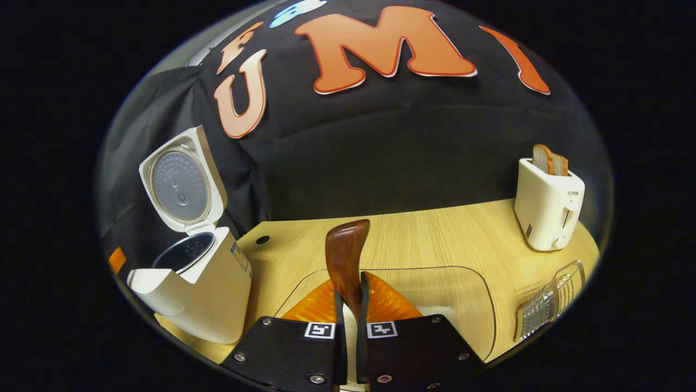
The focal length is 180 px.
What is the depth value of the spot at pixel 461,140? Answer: 312 millimetres
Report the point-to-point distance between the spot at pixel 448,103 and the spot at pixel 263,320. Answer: 443 millimetres
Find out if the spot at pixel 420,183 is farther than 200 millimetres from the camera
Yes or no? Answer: Yes
